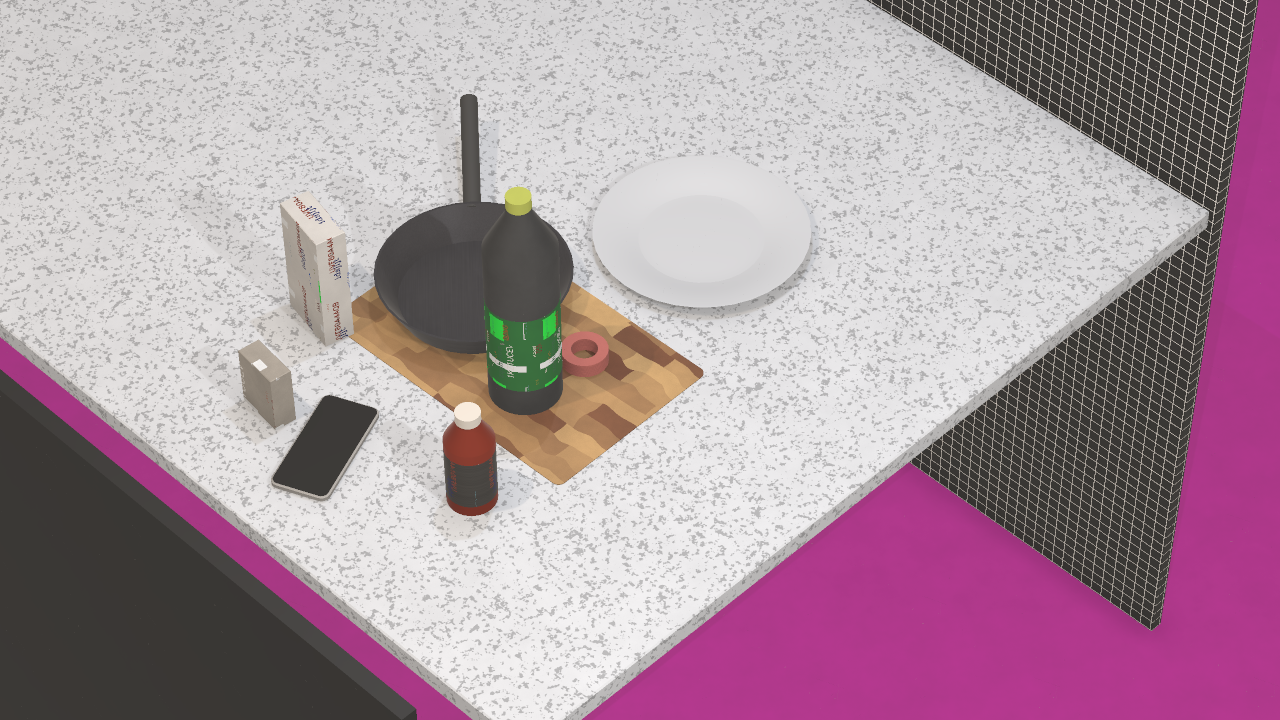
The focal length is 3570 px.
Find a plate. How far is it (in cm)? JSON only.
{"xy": [701, 231], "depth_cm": 438.5}
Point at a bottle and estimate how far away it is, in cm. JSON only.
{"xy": [470, 462], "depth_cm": 400.3}
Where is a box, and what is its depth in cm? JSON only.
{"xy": [267, 384], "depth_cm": 411.2}
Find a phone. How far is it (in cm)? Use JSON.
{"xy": [325, 448], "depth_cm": 413.0}
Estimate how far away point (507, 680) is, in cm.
390.1
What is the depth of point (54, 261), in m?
4.359
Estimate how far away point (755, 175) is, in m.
4.437
